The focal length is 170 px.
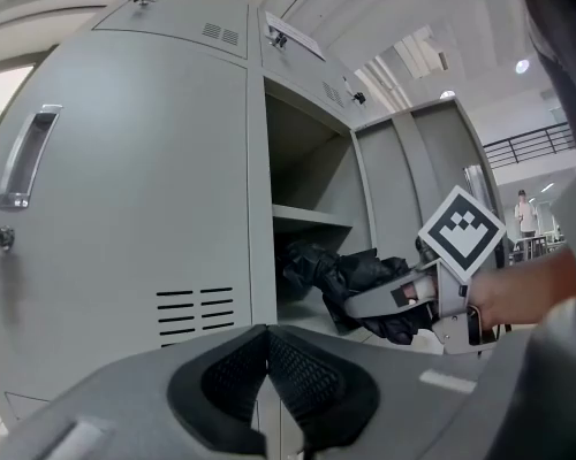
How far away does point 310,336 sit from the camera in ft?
0.287

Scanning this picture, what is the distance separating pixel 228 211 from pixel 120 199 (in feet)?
0.315

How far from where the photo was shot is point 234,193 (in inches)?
6.62

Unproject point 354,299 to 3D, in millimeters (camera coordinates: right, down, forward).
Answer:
(80, 82, 195)

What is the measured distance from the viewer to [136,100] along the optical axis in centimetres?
11.4

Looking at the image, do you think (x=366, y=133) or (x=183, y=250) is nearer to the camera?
(x=183, y=250)

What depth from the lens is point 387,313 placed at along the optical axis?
6.56 inches

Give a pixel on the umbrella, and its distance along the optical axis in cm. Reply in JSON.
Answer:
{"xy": [341, 278], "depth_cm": 22.1}

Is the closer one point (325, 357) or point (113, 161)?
point (325, 357)

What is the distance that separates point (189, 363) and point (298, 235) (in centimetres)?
49.5

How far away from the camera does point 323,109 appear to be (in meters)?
0.328

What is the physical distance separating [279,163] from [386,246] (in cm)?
41.3

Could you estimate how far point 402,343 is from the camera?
6.53 inches

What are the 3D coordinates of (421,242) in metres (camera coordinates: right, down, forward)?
(0.132, 0.010, 0.153)

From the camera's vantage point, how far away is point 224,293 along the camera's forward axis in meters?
0.143

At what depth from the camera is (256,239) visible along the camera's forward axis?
0.572 ft

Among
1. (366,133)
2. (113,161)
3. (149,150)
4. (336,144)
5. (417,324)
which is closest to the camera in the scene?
(113,161)

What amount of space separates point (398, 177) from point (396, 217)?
0.273 ft
